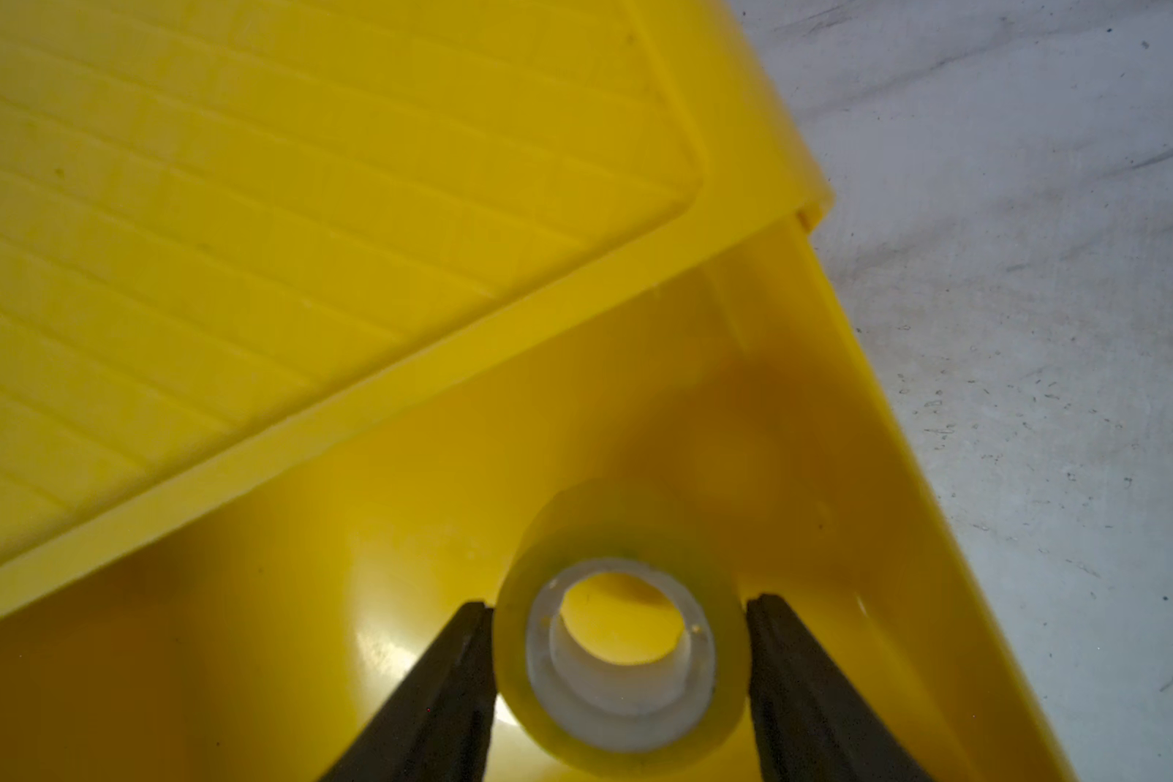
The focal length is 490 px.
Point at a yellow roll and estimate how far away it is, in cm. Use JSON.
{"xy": [633, 718], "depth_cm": 9.0}
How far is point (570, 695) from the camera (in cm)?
9.1
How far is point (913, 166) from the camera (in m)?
0.282
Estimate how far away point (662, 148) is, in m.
0.066
